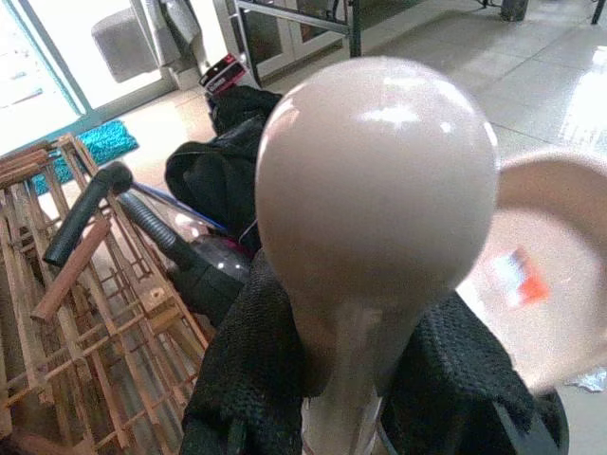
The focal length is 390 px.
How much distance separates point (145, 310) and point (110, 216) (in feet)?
0.737

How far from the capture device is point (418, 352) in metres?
0.068

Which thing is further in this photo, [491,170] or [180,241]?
[180,241]

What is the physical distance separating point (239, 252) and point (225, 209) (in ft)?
0.281

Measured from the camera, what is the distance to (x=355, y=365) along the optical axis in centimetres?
6.3

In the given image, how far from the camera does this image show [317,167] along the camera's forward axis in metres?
0.061

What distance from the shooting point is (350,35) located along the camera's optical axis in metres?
0.923

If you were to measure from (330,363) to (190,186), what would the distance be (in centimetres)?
74.8

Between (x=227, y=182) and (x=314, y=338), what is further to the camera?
(x=227, y=182)

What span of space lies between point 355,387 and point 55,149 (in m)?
0.861

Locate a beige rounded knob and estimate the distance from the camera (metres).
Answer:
[379, 189], 0.059 metres

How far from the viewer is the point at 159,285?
0.455 m

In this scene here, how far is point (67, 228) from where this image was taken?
0.502 meters

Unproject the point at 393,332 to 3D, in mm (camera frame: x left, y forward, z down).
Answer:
(-13, 61, 16)

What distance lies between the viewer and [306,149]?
6.1 cm

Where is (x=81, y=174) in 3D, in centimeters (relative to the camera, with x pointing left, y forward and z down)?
(41.3, 70.7, -10.1)

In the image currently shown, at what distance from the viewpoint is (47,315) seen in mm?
418

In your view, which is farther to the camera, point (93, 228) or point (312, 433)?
point (93, 228)
